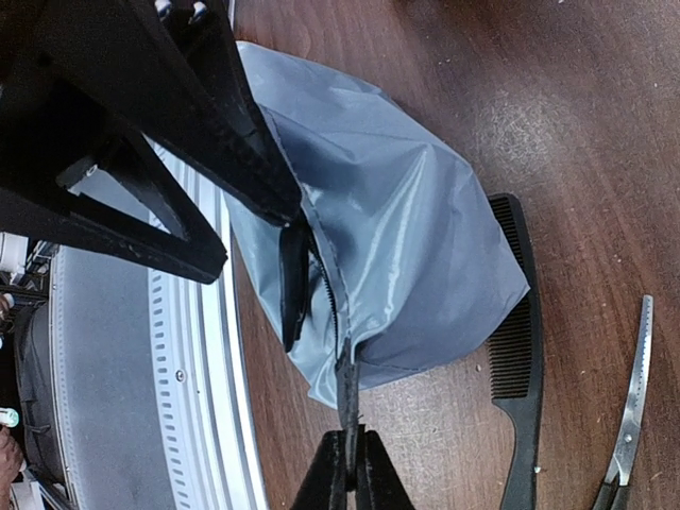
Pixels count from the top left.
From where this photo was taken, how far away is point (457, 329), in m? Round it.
Roughly 0.11 meters
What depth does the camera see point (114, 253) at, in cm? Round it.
Roughly 9 centimeters
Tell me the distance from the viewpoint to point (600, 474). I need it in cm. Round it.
Roughly 12 centimeters
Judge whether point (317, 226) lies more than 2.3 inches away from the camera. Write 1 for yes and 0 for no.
1
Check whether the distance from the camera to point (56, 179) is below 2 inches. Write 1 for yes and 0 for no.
0
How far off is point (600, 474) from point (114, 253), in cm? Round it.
Roughly 22 centimeters
